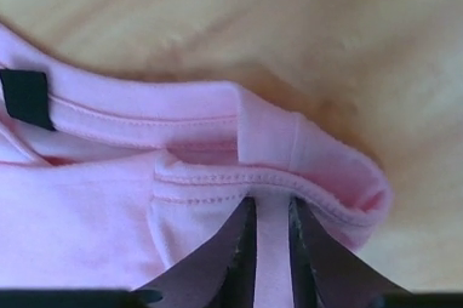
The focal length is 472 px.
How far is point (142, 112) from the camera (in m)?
0.150
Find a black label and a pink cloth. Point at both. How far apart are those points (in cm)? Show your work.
Black label: at (25, 97), depth ~ 15.6 cm
Pink cloth: at (271, 226), depth ~ 15.3 cm
Offset across the image ~ 9.3 cm
Depth offset = 15.6 - 15.3 = 0.3 cm
Straight-line distance = sqrt(offset across the image**2 + depth offset**2) = sqrt(9.3**2 + 0.3**2) = 9.3 cm
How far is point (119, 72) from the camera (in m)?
0.151
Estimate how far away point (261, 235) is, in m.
0.156
